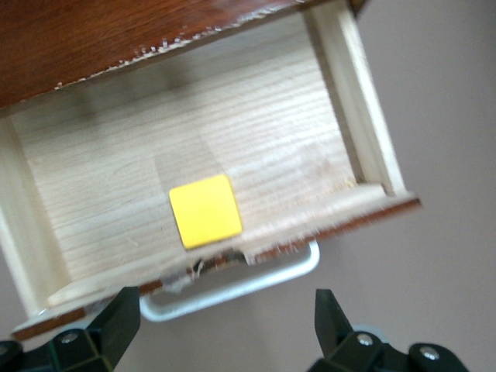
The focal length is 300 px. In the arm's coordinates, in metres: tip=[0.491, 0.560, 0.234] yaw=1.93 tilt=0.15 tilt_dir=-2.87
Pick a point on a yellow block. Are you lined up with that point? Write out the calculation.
Yellow block: at (204, 204)
Where the gripper would land: (233, 268)
Offset right in the picture ≈ -0.024 m
Offset up in the picture ≈ 0.049 m
Picture right, in the arm's axes = (cos(yaw), sin(yaw)) = (cos(1.93), sin(1.93)) = (-0.352, 0.936)
Picture up, in the arm's axes = (-sin(yaw), cos(yaw)) = (-0.936, -0.352)
Move = offset right * picture right + offset up * picture up = -0.024 * (-0.352, 0.936) + 0.049 * (-0.936, -0.352) = (-0.037, -0.040) m
Target = tip + move = (0.491, 0.560) + (-0.037, -0.040) = (0.454, 0.520) m
Distance to move = sqrt((-0.037)^2 + (-0.040)^2) = 0.054 m
Lined up (within 0.02 m)? 0.054 >= 0.02, so no
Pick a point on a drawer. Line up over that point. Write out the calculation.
Drawer: at (271, 106)
Where the gripper would land: (233, 268)
Offset right in the picture ≈ 0.036 m
Offset up in the picture ≈ 0.141 m
Picture right, in the arm's axes = (cos(yaw), sin(yaw)) = (cos(1.93), sin(1.93)) = (-0.352, 0.936)
Picture up, in the arm's axes = (-sin(yaw), cos(yaw)) = (-0.936, -0.352)
Move = offset right * picture right + offset up * picture up = 0.036 * (-0.352, 0.936) + 0.141 * (-0.936, -0.352) = (-0.145, -0.016) m
Target = tip + move = (0.491, 0.560) + (-0.145, -0.016) = (0.346, 0.544) m
Distance to move = sqrt((-0.145)^2 + (-0.016)^2) = 0.146 m
Already lined up (within 0.02 m)? 0.146 >= 0.02, so no
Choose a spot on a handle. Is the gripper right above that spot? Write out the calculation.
Handle: at (153, 311)
Where the gripper would land: (233, 268)
Offset right in the picture ≈ -0.072 m
Offset up in the picture ≈ -0.044 m
Picture right, in the arm's axes = (cos(yaw), sin(yaw)) = (cos(1.93), sin(1.93)) = (-0.352, 0.936)
Picture up, in the arm's axes = (-sin(yaw), cos(yaw)) = (-0.936, -0.352)
Move = offset right * picture right + offset up * picture up = -0.072 * (-0.352, 0.936) + (-0.044) * (-0.936, -0.352) = (0.067, -0.052) m
Target = tip + move = (0.491, 0.560) + (0.067, -0.052) = (0.558, 0.508) m
Distance to move = sqrt(0.067^2 + (-0.052)^2) = 0.085 m
Lined up (within 0.02 m)? 0.085 >= 0.02, so no
